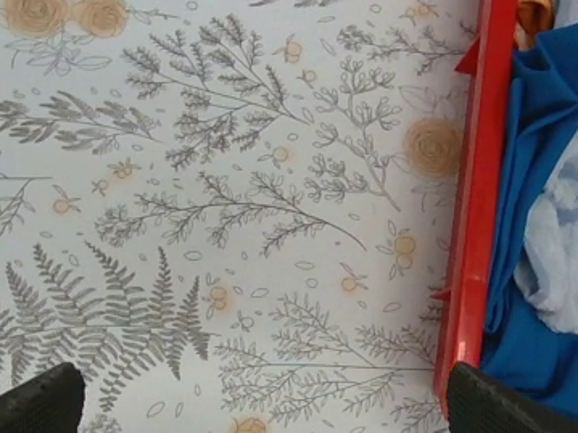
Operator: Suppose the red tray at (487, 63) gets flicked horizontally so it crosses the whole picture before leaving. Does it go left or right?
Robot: left
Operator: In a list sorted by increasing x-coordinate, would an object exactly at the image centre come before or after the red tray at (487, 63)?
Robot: before
